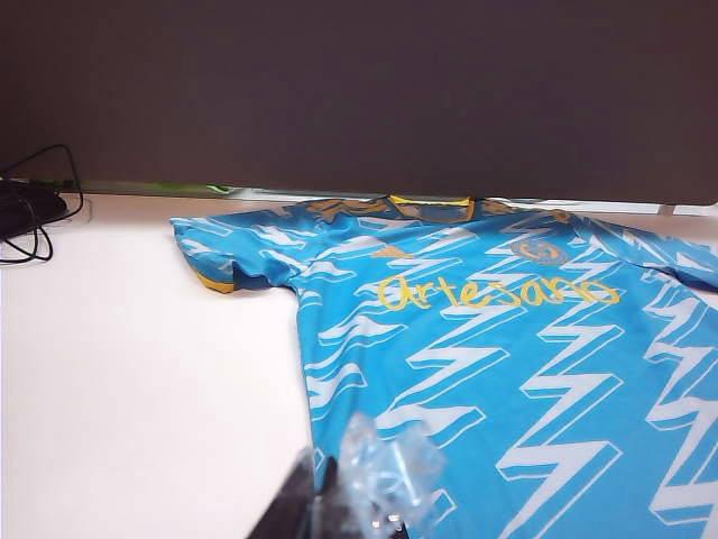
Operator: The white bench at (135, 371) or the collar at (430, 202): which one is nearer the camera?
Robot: The white bench.
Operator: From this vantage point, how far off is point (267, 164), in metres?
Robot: ~0.732 metres.
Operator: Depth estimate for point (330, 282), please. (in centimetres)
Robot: ~53.1 centimetres.
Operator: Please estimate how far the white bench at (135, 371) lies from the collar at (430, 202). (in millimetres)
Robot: ~539 millimetres.
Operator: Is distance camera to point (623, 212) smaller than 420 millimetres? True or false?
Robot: False.
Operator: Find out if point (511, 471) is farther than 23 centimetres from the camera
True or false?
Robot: True.
